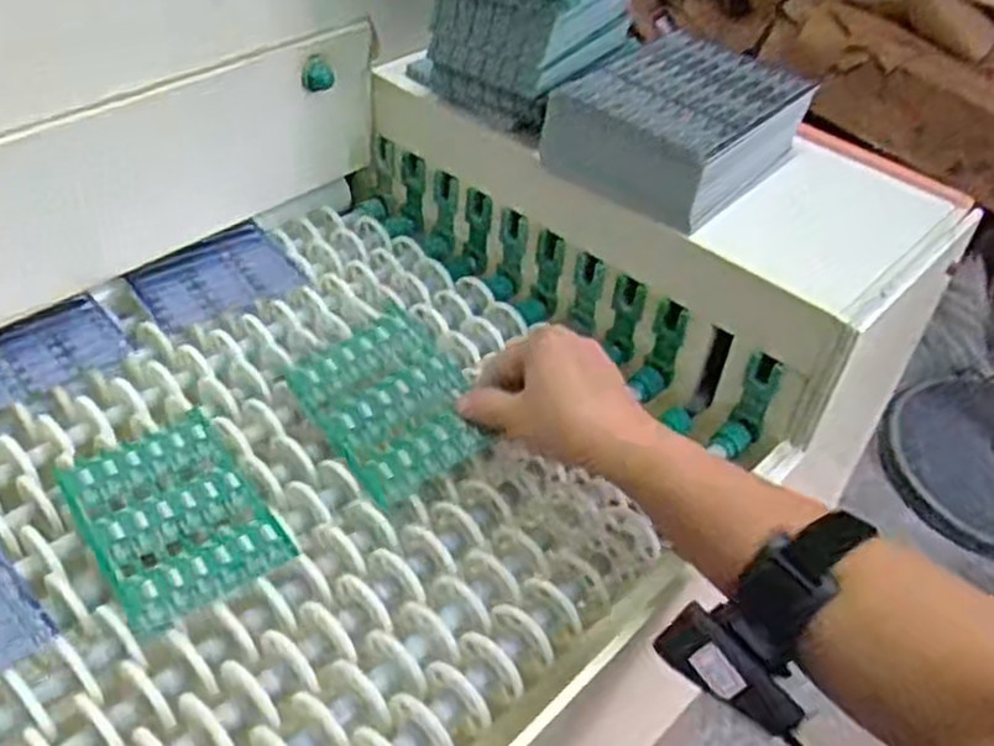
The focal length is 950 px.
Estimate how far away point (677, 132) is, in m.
0.61
